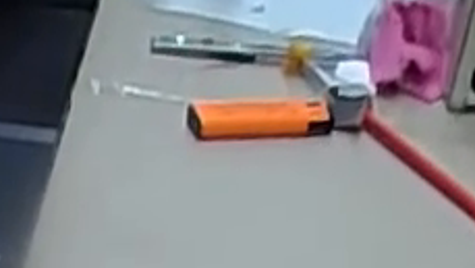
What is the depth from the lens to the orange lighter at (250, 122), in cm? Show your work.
Opposite edges: (187, 122), (331, 118)
Physical size across the view ≈ 8.1 cm
Size in the image = √((331 - 187)² + (122 - 118)²) = 144 px
Focal length ≈ 1290 px
Depth = focal length × physical size / size in the image = 1290 × 8.1 / 144 = 72.6 cm
